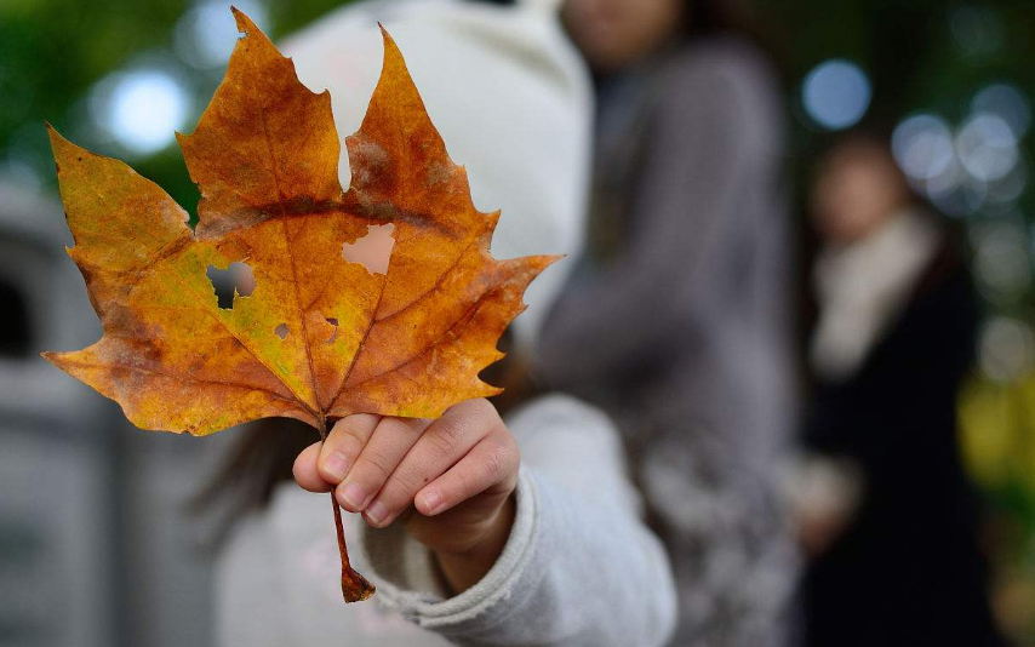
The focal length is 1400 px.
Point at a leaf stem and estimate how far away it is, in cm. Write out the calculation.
Pixel: (349, 576)
Endpoints: (320, 418), (356, 600)
Size in pixels = √((356 - 320)² + (600 - 418)²) = 186 px
True size ≈ 6.6 cm
Depth = focal length × true size / size in pixels = 1400 × 6.6 / 186 = 49.7 cm
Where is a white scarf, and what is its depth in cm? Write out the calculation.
Pixel: (867, 290)
Endpoints: (815, 371), (916, 212)
Size in pixels = √((916 - 815)² + (371 - 212)²) = 188 px
True size ≈ 24.9 cm
Depth = focal length × true size / size in pixels = 1400 × 24.9 / 188 = 185.4 cm
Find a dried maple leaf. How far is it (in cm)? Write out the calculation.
Pixel: (296, 267)
Endpoints: (73, 257), (548, 262)
Size in pixels = √((548 - 73)² + (262 - 257)²) = 475 px
True size ≈ 17.1 cm
Depth = focal length × true size / size in pixels = 1400 × 17.1 / 475 = 50.4 cm
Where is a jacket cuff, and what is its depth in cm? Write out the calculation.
Pixel: (425, 583)
Endpoints: (377, 591), (535, 548)
Size in pixels = √((535 - 377)² + (591 - 548)²) = 164 px
True size ≈ 7.0 cm
Depth = focal length × true size / size in pixels = 1400 × 7.0 / 164 = 59.8 cm
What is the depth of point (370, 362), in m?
0.511
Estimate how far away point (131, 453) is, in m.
1.687
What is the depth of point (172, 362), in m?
0.509
